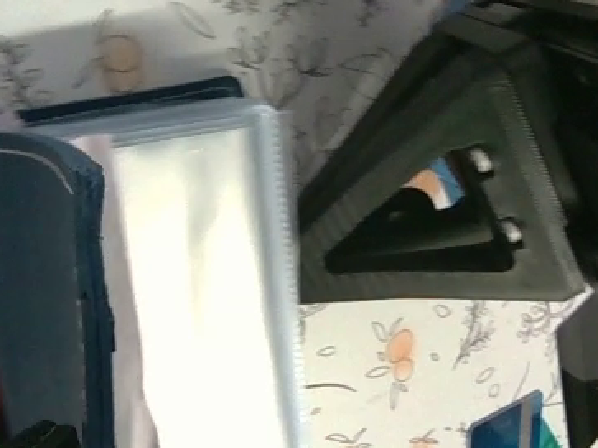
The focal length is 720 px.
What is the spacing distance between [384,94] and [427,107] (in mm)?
26

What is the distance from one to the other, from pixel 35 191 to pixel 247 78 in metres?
0.082

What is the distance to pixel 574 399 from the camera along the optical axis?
0.345 meters

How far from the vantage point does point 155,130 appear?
5.94 inches

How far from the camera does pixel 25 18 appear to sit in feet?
0.513

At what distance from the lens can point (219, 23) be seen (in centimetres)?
18.6

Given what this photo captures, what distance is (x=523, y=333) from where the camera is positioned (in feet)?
0.999

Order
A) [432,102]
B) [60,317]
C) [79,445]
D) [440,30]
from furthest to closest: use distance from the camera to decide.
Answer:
[440,30] > [432,102] > [60,317] > [79,445]

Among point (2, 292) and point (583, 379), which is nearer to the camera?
point (2, 292)

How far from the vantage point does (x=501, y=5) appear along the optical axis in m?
0.188

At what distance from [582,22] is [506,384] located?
190mm

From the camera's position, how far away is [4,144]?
0.135m

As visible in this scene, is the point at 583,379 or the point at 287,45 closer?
the point at 287,45

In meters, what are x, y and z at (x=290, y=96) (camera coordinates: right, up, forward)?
(-0.002, 0.037, 0.204)

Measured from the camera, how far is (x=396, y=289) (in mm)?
192

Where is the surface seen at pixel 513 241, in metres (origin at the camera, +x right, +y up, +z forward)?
(0.054, -0.004, 0.177)
